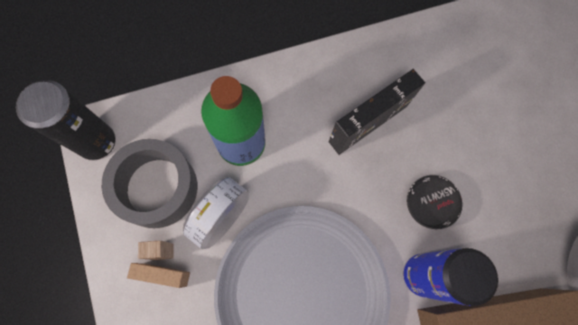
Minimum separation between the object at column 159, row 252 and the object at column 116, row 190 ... 2.1 cm
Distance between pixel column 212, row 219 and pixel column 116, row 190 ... 13.6 cm
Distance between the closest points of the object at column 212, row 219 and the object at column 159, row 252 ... 2.3 cm
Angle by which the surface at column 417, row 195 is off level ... 0°
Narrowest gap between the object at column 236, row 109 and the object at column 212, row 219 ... 2.7 cm
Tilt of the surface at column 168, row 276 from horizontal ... 0°
